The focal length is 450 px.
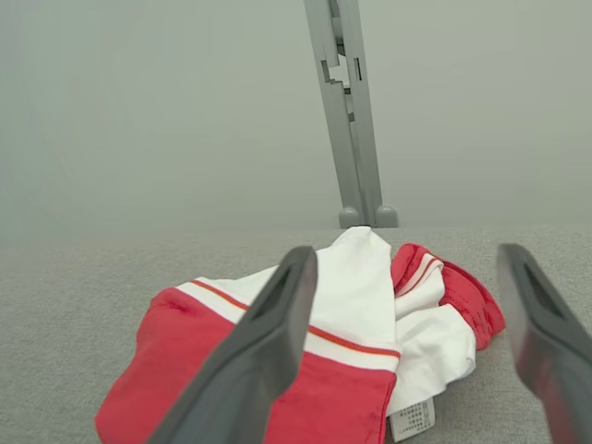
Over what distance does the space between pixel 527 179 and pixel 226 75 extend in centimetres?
53.2

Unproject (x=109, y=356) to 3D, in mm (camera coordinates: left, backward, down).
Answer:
(136, -372, 100)

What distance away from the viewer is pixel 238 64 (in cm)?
78.3

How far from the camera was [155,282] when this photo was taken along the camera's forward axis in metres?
0.461

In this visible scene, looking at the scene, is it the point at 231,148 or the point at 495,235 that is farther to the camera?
the point at 231,148

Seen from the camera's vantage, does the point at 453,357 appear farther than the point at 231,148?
No

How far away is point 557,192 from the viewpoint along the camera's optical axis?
696 millimetres

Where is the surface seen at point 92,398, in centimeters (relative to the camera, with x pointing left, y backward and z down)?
(13.3, -33.4, 11.8)

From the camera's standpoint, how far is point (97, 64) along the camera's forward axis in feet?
2.842

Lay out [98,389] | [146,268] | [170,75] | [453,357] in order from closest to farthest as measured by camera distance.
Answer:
[453,357] < [98,389] < [146,268] < [170,75]

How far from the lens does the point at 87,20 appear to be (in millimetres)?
834

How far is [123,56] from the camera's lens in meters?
0.843

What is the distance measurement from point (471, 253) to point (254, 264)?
0.205m

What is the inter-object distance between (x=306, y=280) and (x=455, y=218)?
729 millimetres

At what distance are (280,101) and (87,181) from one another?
44.8 centimetres

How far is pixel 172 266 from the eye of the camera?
0.486 m

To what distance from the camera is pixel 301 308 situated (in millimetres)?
99

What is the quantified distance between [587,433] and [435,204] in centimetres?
75.6

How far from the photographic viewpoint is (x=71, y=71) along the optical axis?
2.921ft

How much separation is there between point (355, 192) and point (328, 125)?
0.430ft

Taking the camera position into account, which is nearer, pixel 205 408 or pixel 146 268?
pixel 205 408

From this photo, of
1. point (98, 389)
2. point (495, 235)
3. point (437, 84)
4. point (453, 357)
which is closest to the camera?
point (453, 357)

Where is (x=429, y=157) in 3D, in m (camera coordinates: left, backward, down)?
(-0.225, -0.748, -0.109)
